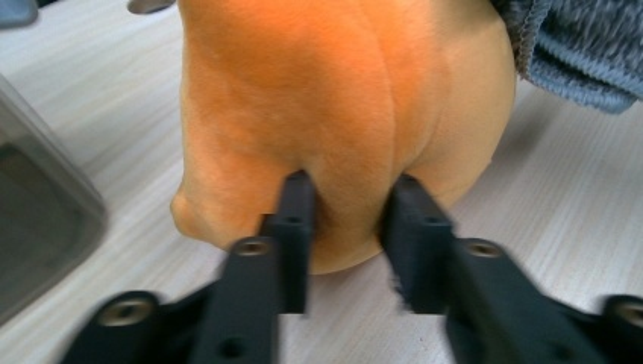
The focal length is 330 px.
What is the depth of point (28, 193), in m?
0.128
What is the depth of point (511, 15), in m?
0.117
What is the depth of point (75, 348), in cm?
5.1
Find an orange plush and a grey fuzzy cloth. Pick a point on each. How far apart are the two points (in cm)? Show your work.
Orange plush: at (351, 90), depth ≈ 9.2 cm
Grey fuzzy cloth: at (577, 37), depth ≈ 12.8 cm
Difference in the image plane ≈ 9.7 cm
Depth difference = 12.8 − 9.2 = 3.6 cm
Distance = √(difference in the image plane² + depth difference²) = √(9.7² + 3.6²) = 10.3 cm
